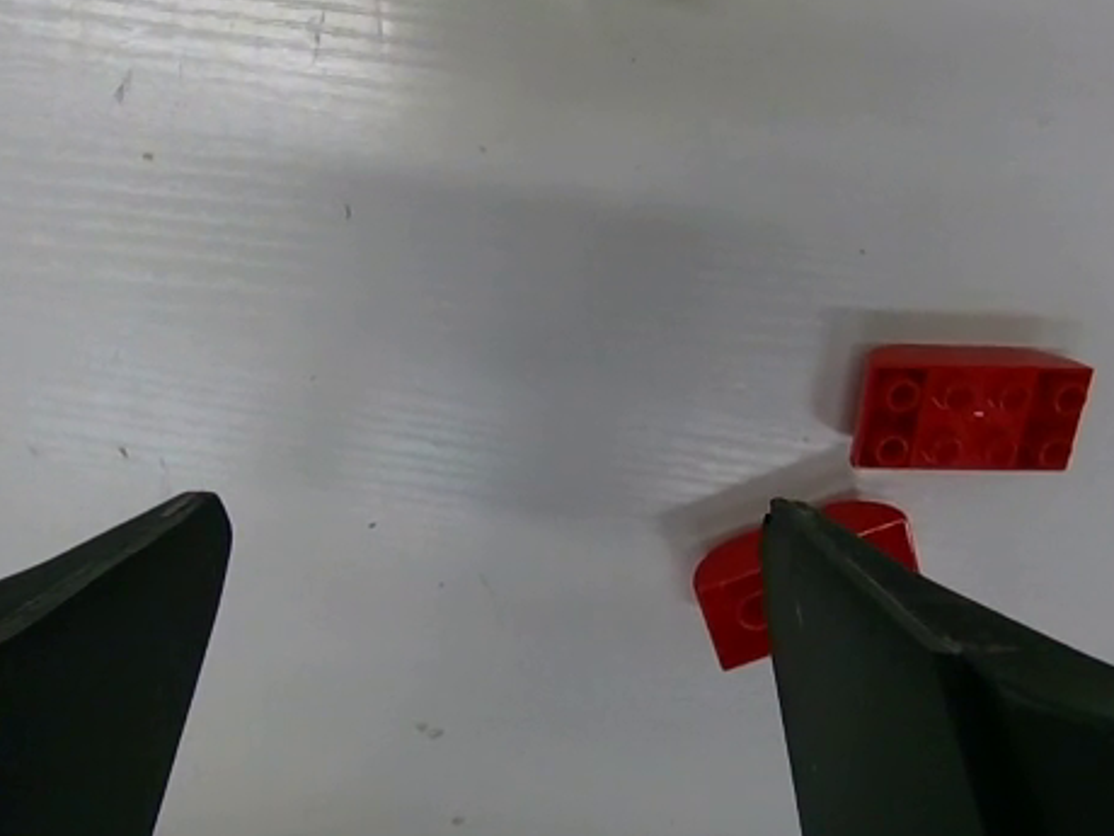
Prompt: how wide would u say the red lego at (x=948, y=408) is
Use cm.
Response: About 3.4 centimetres.

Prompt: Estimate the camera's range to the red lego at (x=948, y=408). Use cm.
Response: It's about 25.9 centimetres away.

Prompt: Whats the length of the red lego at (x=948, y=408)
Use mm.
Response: Approximately 62 millimetres.

